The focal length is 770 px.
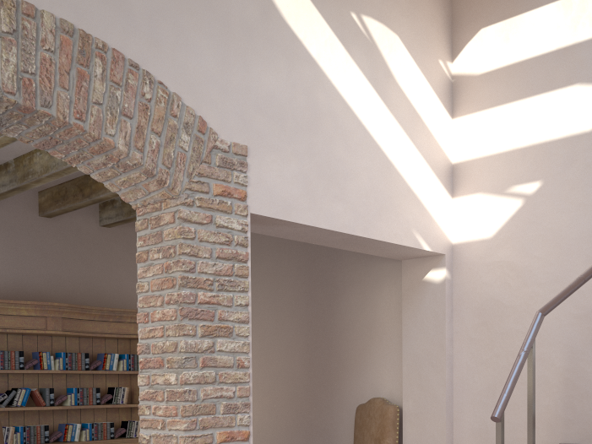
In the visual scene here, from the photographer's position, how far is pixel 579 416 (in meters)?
4.56

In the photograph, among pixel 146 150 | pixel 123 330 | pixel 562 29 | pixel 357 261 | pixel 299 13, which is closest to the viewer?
pixel 146 150

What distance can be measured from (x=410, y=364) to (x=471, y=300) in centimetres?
65

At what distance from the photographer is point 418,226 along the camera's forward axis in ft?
17.1

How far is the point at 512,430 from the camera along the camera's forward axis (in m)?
4.88

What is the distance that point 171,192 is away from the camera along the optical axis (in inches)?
152

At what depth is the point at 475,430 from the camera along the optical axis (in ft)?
16.6

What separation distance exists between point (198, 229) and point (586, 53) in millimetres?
2740

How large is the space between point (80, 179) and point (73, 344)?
137cm

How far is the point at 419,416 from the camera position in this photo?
17.5 ft

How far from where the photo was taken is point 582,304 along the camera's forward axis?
15.4 feet

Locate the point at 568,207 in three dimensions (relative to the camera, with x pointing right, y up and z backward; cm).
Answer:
(172, 10, -489)

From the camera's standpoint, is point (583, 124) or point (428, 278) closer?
point (583, 124)

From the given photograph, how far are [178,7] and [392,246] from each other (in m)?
1.94

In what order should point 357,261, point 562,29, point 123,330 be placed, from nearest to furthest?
point 562,29
point 357,261
point 123,330

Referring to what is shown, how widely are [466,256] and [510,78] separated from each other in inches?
46.4

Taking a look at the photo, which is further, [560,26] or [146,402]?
[560,26]

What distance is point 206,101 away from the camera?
13.4ft

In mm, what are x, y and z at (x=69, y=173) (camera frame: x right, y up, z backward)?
(-1449, 284, -5253)

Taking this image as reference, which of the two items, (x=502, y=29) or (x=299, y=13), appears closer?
(x=299, y=13)

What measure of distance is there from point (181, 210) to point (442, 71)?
2.56m

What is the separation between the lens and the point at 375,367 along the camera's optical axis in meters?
5.80

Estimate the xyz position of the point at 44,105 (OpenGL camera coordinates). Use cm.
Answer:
(-104, 46, -346)
